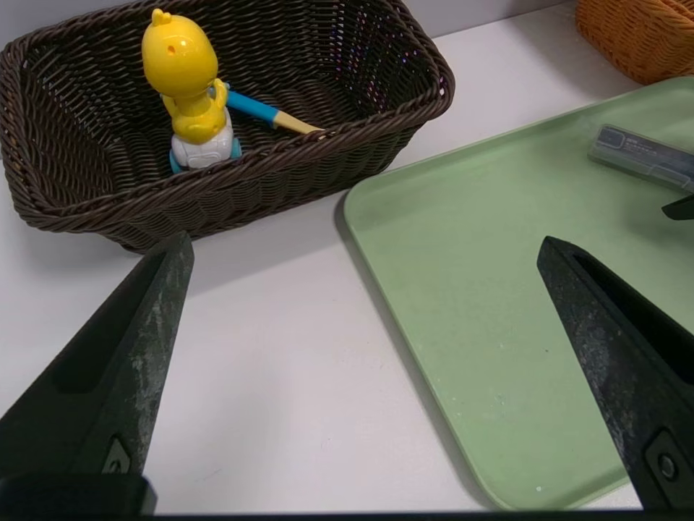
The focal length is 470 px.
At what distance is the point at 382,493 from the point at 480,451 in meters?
0.07

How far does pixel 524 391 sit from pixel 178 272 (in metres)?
0.27

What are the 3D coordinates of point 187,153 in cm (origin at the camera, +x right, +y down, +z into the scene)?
(-12.5, -8.4, 36.2)

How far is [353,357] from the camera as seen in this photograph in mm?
323

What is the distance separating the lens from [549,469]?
0.28 m

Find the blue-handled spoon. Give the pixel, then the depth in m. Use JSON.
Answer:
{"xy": [264, 113], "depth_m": 0.405}

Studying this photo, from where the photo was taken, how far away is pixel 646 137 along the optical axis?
0.42 metres

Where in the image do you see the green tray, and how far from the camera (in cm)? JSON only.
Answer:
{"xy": [521, 289], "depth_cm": 34.6}

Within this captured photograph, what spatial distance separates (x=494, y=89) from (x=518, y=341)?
267 millimetres

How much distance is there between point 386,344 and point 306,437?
83mm

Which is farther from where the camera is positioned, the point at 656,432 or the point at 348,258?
the point at 348,258

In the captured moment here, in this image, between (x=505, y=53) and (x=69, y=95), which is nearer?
(x=69, y=95)

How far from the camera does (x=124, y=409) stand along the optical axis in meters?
0.07

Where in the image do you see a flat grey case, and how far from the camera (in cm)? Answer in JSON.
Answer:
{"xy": [657, 159], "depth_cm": 39.0}

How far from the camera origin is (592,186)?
0.40m

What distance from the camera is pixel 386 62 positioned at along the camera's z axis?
0.39 m

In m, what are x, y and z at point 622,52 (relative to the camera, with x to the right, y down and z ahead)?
(0.269, -0.204, 0.462)

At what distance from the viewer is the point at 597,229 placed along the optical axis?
373mm

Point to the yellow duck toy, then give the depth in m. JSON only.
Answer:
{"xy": [187, 79], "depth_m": 0.319}

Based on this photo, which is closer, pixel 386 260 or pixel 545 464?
pixel 545 464

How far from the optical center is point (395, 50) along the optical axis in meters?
0.37
